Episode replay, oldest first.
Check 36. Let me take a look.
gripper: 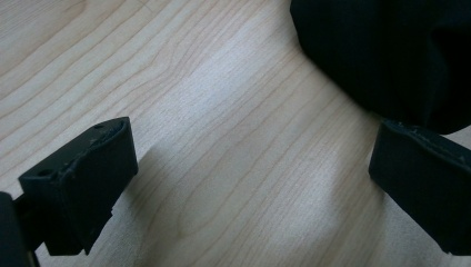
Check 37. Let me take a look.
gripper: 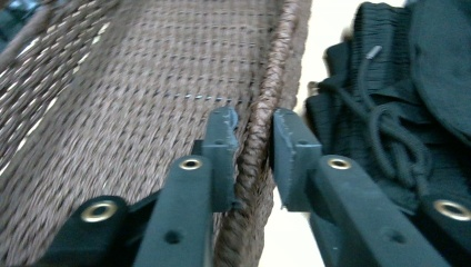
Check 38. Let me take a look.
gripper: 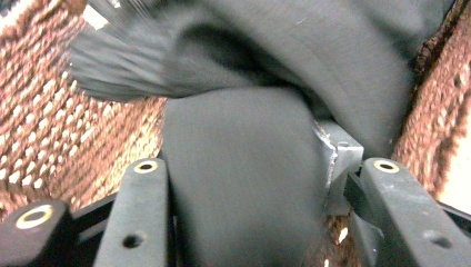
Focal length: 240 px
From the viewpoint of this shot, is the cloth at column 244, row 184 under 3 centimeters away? No
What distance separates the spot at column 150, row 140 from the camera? 23.9 centimeters
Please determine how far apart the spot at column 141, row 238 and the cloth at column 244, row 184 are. 3.6 centimeters
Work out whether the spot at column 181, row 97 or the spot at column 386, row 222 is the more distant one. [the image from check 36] The spot at column 181, row 97
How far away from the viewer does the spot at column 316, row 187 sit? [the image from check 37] 7.5 centimeters
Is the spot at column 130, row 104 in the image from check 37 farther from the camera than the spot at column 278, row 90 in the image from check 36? Yes
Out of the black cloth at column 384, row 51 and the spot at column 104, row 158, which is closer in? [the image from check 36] The spot at column 104, row 158
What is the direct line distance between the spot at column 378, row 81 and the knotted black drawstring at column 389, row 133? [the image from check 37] 5.5 centimeters
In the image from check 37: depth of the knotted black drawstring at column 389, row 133 16.6 centimeters
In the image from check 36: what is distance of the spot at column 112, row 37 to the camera 12.4 centimeters
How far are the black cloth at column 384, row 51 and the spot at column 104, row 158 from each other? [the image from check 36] 11.5 centimeters
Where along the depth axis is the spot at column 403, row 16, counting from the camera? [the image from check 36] 9.1 centimeters
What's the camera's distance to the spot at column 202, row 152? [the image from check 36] 10.9 centimeters
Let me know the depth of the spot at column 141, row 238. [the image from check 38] 5.0 centimeters
